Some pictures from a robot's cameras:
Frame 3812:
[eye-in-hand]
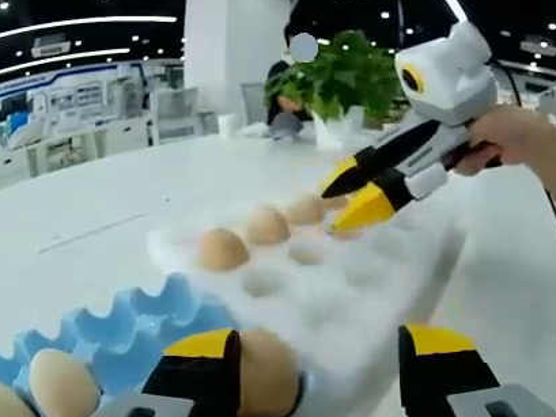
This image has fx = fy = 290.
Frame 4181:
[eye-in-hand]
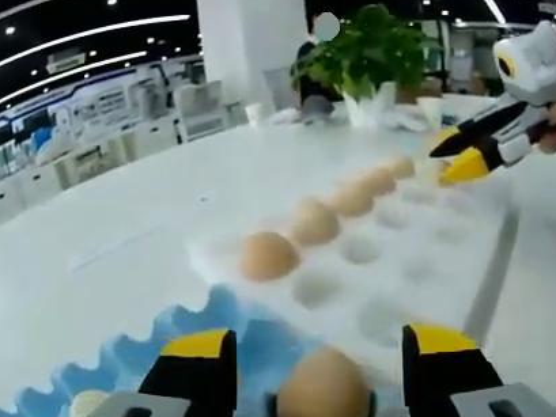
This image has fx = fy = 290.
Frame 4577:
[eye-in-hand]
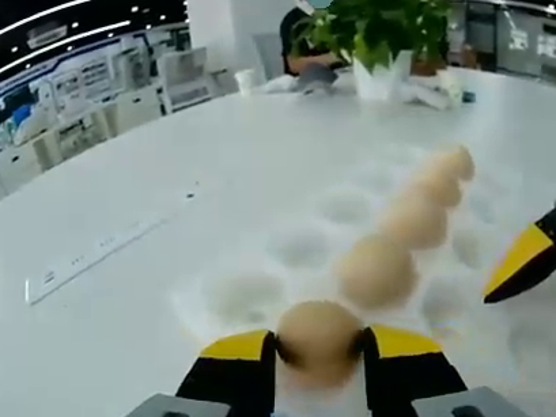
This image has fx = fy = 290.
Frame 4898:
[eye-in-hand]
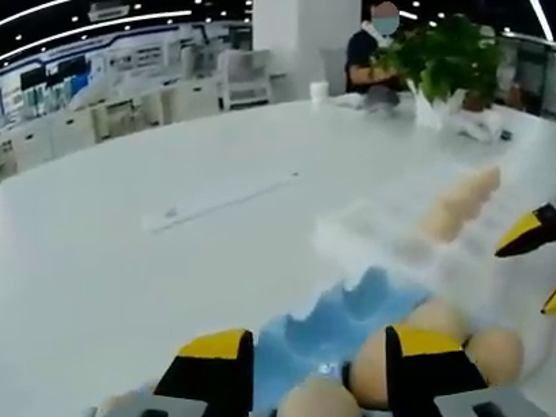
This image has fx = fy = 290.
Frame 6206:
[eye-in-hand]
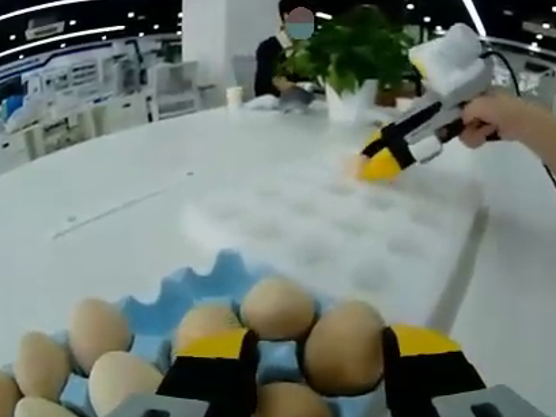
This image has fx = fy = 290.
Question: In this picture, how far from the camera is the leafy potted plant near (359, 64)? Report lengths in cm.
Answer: 60.5

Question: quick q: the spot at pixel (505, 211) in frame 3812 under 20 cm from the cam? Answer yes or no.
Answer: No

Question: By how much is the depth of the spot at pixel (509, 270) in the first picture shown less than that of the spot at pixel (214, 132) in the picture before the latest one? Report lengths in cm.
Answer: 48.6

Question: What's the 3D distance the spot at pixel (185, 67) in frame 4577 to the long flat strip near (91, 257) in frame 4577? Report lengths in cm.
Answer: 264.3

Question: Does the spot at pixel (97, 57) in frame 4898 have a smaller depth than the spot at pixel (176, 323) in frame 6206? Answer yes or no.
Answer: No

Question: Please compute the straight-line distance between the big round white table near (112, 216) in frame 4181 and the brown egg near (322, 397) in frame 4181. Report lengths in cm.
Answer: 47.7

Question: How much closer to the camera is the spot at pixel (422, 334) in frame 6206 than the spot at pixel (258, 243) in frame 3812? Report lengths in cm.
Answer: 15.7

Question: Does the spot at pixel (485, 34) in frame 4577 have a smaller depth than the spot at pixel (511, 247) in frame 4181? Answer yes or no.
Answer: No

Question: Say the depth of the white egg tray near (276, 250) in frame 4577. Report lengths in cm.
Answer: 18.6

